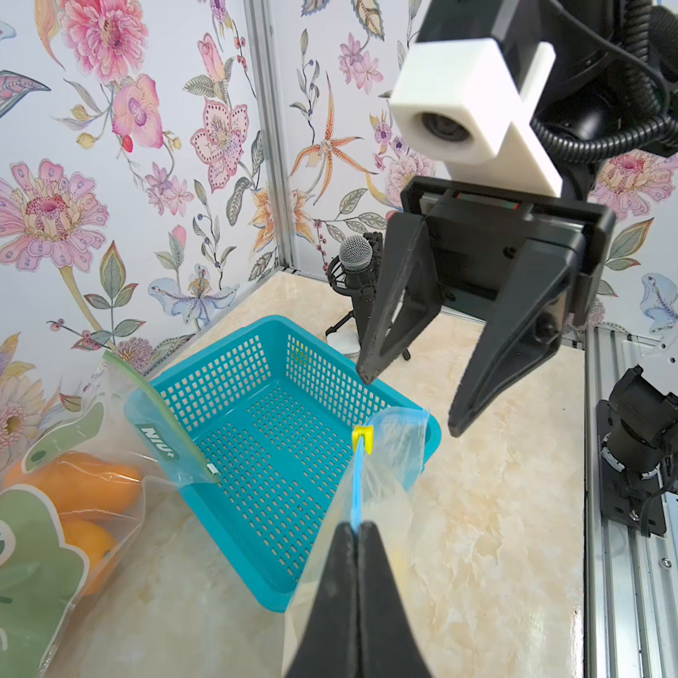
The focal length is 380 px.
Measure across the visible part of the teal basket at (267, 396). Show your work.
Real size ≈ 28.0 cm
Edges: (201, 521), (322, 341)
Apparent size = √((322 − 201)² + (521 − 341)²) = 217 px
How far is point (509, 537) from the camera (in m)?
0.470
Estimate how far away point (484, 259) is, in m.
0.181
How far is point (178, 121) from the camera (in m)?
0.659
